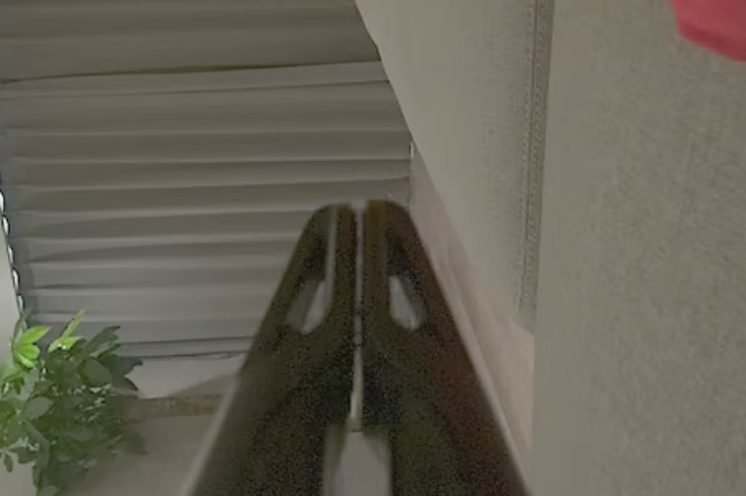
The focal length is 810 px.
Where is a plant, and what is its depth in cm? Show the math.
Location: (61, 388)
Edge pixels: (12, 346), (105, 459)
Size in the image = sqrt((105 - 12)^2 + (459 - 346)^2) = 146 px
True size: about 63.5 cm
Depth = focal length * true size / size in the image = 810 * 63.5 / 146 = 352.3 cm
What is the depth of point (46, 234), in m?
4.077
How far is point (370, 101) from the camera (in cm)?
384.8
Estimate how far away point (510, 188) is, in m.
0.624
